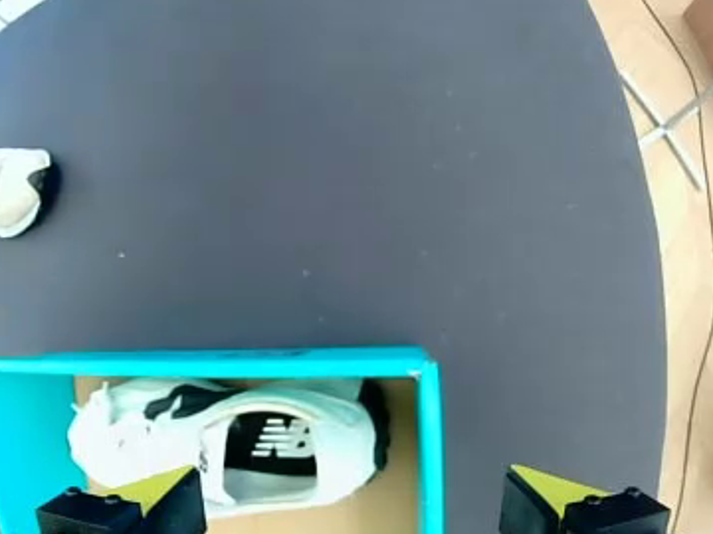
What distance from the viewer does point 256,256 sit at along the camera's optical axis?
361 millimetres

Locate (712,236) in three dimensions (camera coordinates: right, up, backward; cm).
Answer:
(115.2, 14.2, -99.9)

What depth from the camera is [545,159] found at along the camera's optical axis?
1.128 feet

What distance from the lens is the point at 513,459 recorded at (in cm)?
31.0

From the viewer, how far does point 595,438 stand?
0.996ft

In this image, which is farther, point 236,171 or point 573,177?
point 236,171

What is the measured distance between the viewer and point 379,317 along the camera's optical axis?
34.1cm

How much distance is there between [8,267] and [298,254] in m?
0.403

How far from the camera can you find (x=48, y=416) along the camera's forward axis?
31.8 cm

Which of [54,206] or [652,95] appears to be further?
[652,95]

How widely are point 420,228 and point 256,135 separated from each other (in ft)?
0.584

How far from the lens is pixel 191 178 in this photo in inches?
15.02

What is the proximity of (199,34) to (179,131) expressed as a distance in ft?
0.440

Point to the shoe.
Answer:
[228,442]

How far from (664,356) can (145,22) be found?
2.295 ft

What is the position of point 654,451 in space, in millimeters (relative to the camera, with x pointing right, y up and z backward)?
(284, -165, -293)

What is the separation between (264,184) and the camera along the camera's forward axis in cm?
37.0

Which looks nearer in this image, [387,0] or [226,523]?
[226,523]
